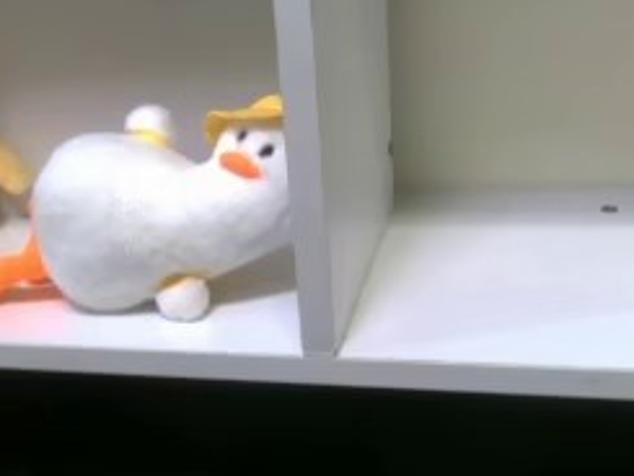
camera to the white goose plush at column 153, row 213 distance pls
[mm]
343 mm
Checking: how far is the point at column 480, row 3 from my camera right now, in mm?
460 mm
depth of the point at column 632, row 115
[mm]
467 mm
